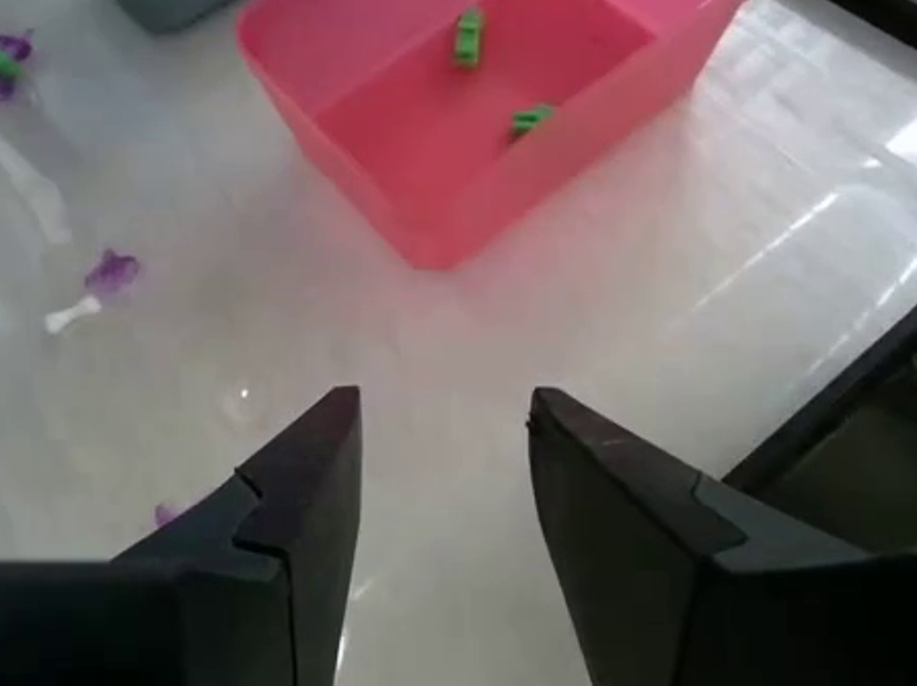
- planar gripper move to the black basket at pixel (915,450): Right by 16.8 centimeters, down by 6.9 centimeters.
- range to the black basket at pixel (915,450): 22.8 centimeters.
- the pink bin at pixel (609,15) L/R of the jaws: Right.
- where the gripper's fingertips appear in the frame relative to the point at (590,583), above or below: Above.
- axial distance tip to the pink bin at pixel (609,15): 26.1 centimeters.
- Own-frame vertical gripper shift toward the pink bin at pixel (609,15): Up.
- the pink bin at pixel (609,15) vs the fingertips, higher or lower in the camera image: Higher.
